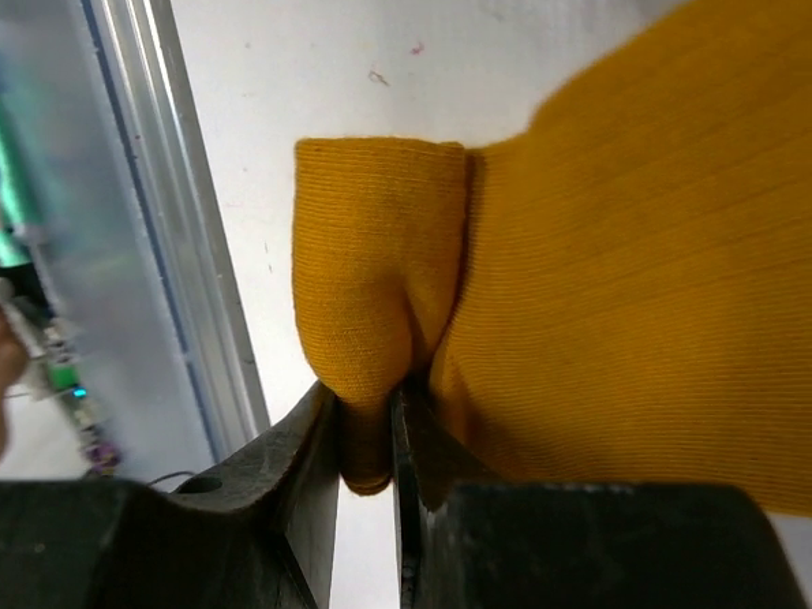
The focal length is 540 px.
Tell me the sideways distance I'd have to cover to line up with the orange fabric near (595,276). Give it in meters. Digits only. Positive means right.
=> +0.043
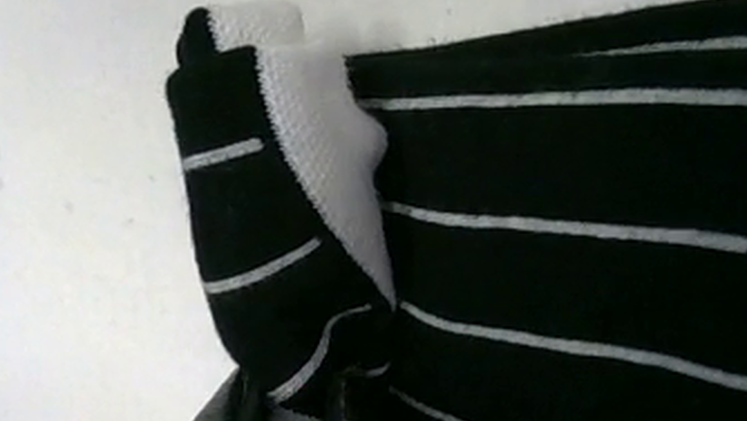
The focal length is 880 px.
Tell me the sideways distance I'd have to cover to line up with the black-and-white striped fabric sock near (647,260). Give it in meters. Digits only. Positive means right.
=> +0.045
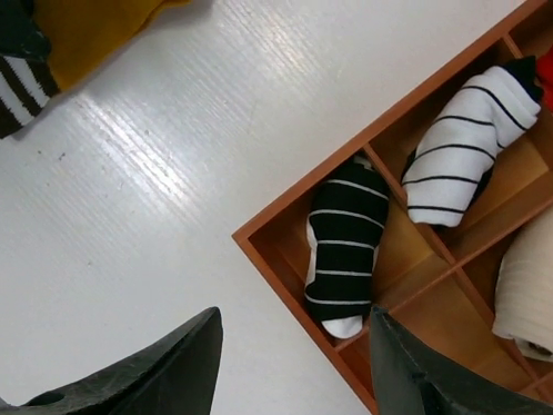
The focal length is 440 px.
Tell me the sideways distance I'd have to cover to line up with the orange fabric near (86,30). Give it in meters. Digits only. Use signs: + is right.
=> -0.136
